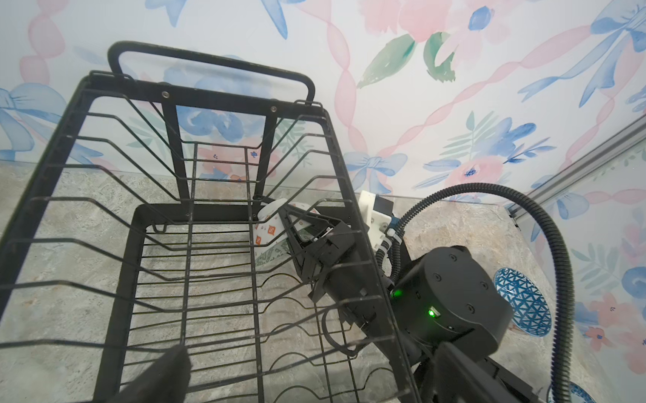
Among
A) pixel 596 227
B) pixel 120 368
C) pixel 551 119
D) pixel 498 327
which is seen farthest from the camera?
pixel 596 227

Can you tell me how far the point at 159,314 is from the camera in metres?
0.324

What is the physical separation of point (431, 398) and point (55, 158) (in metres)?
0.318

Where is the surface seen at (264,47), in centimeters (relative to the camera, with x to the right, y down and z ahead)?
(-7.7, -18.5, 33.3)

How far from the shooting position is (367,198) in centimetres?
33.0

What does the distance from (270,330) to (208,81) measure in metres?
0.336

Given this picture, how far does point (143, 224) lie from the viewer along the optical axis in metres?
0.342

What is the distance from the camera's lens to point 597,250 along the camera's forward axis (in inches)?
23.69

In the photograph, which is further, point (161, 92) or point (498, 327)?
point (161, 92)

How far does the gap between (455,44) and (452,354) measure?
1.352ft

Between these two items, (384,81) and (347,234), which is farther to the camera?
(384,81)

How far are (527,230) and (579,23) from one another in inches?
20.45

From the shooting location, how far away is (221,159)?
1.498 ft

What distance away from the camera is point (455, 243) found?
1.910 feet

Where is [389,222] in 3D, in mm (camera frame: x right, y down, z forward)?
(82, 25, 317)

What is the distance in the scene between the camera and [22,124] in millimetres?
349

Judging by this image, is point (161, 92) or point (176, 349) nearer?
point (176, 349)

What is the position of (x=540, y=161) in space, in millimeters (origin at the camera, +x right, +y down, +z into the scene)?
(508, -85, 616)

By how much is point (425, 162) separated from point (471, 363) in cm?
52.2

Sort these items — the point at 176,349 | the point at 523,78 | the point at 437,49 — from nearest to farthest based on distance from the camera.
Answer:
the point at 176,349 < the point at 437,49 < the point at 523,78

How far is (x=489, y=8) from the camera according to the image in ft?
1.136

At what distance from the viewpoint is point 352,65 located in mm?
371

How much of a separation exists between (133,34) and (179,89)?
158mm
